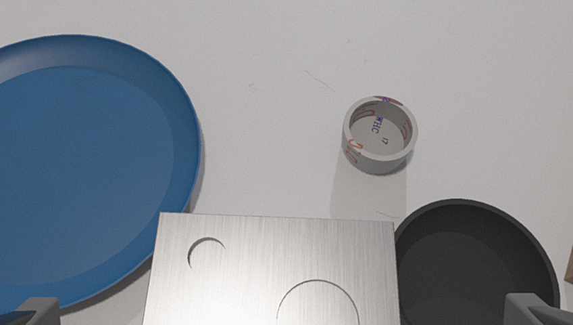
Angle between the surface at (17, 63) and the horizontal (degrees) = 23
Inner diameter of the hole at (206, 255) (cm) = 1.6
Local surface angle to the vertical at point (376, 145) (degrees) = 90
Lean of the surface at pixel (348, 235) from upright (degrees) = 90
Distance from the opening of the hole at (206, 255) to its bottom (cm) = 0.5
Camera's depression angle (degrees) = 64
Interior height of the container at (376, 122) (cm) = 1.6
